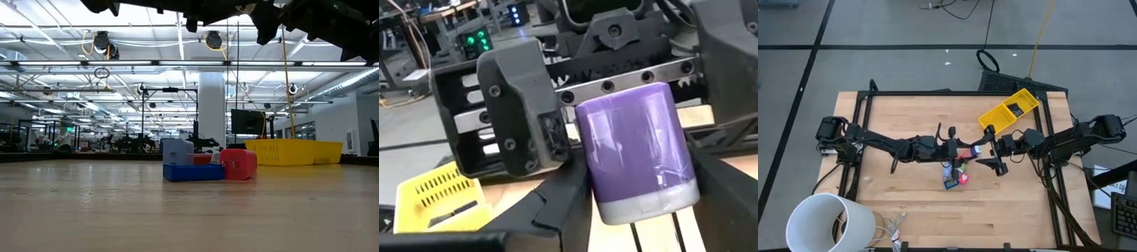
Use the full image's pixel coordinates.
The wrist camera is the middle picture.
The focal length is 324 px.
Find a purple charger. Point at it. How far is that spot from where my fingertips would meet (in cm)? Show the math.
Where the fingertips would meet: pixel (638, 160), depth ≈ 11.0 cm
Purple charger: pixel (636, 155), depth ≈ 8.8 cm
Forward = object depth - fingertip depth = 8.8 - 11.0 = -2.2 cm
Right of the fingertips ≈ -0.3 cm
Down from the fingertips ≈ -0.5 cm
Distance = √(forward² + right² + down²) = √((-2.2)² + (-0.3)² + (-0.5)²) = 2.3 cm
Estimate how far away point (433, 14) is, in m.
4.211
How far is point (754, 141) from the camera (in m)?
0.490
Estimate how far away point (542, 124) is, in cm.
10.8
